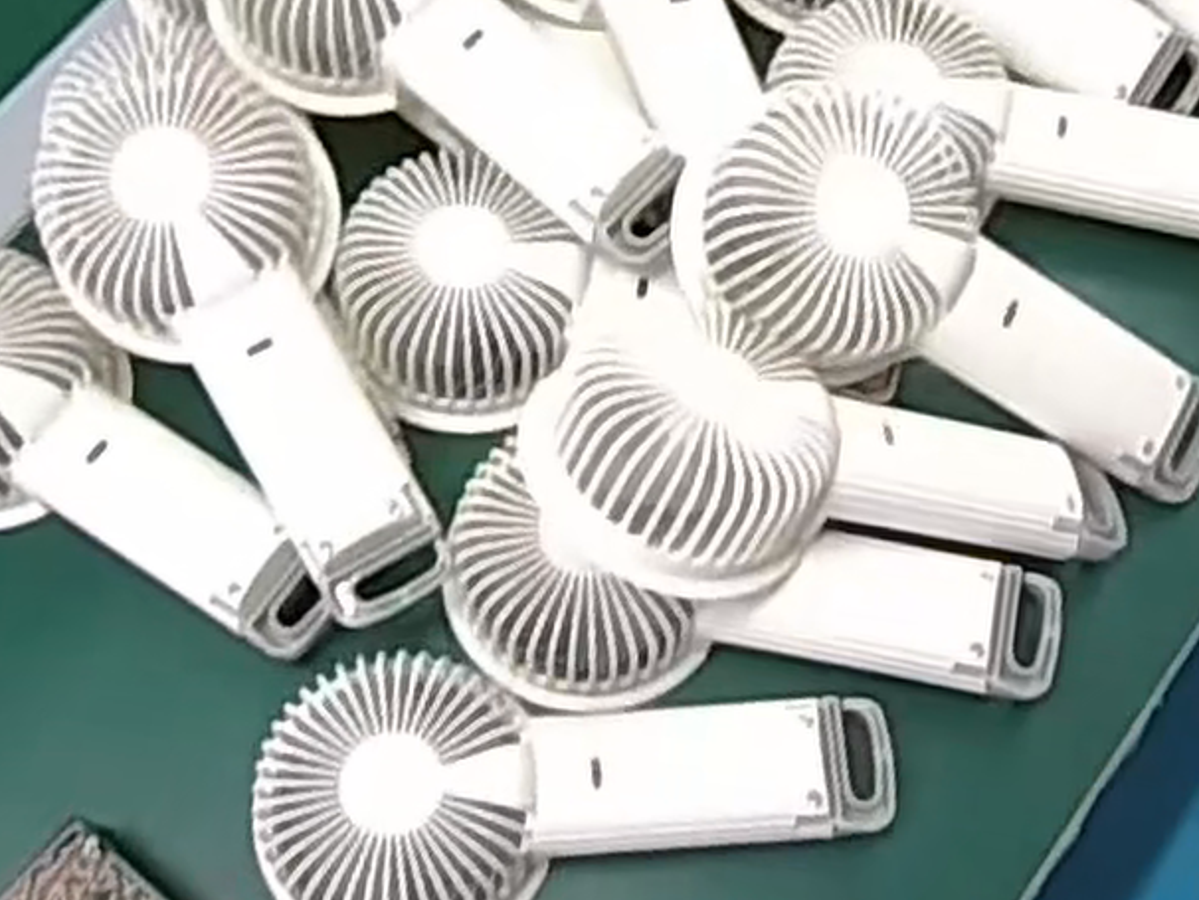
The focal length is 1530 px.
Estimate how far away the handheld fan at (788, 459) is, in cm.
44.9
